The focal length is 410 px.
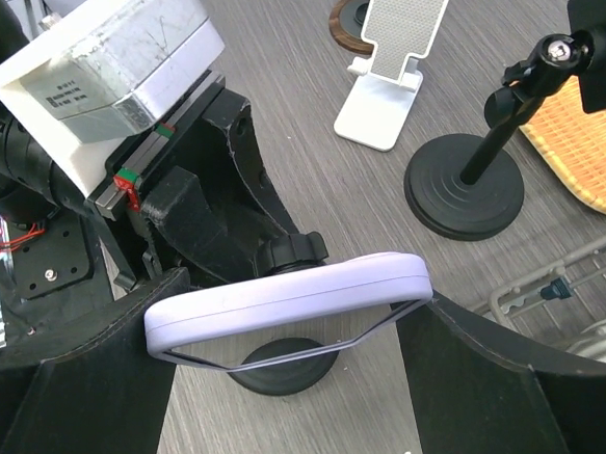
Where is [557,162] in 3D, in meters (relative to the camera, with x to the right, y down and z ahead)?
(0.238, -0.060, 0.381)

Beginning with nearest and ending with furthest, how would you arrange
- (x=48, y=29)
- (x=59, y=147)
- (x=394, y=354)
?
1. (x=48, y=29)
2. (x=59, y=147)
3. (x=394, y=354)

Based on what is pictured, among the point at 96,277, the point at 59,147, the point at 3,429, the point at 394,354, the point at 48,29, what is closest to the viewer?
the point at 3,429

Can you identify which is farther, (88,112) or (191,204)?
(191,204)

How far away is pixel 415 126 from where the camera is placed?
1.411 feet

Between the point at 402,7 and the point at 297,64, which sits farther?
the point at 297,64

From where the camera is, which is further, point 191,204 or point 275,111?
point 275,111

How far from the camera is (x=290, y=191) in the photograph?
408 millimetres

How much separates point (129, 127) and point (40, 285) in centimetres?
34.6

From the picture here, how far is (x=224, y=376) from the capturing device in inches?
13.59

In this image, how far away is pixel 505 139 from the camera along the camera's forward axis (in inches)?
12.23

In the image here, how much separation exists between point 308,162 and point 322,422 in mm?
244

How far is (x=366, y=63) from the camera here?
39.5cm

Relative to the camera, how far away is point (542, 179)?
1.316 feet

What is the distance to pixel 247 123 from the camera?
17.2cm

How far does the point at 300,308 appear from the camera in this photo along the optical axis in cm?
9.6

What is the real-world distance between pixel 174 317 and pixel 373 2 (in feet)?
1.19

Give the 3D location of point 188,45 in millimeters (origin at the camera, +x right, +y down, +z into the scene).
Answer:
(-30, -48, 108)

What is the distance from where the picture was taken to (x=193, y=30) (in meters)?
0.11

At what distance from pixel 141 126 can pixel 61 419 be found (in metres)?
0.07

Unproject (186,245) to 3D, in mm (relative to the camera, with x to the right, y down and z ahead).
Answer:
(-45, 7, 156)

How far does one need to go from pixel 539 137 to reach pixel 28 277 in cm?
50.4

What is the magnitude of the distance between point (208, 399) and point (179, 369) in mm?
37
